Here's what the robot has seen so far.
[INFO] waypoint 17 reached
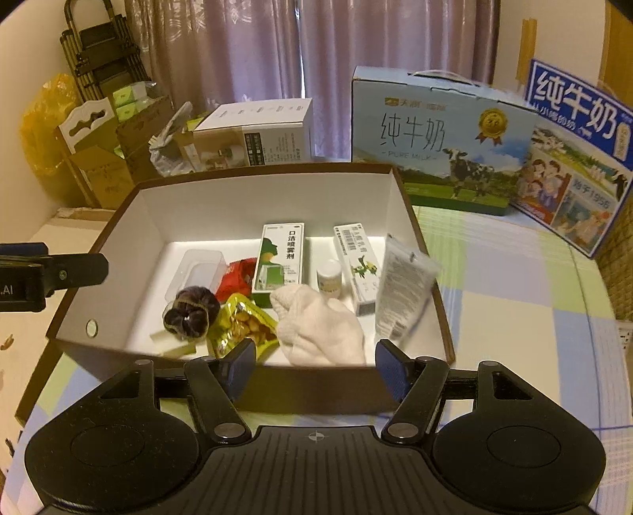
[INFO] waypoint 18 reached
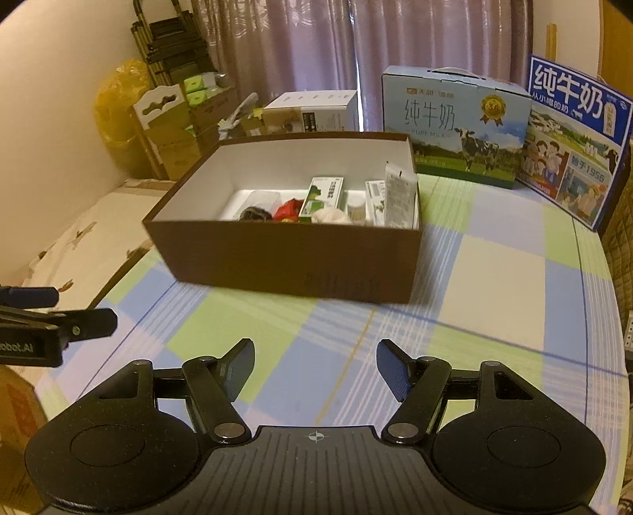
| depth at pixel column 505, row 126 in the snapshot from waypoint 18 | 40.1 centimeters. |
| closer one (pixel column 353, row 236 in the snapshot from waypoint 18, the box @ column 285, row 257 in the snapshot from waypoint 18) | Pixel column 353, row 236 in the snapshot from waypoint 18. |
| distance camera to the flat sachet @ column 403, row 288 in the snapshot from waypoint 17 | 22.7 centimeters. |
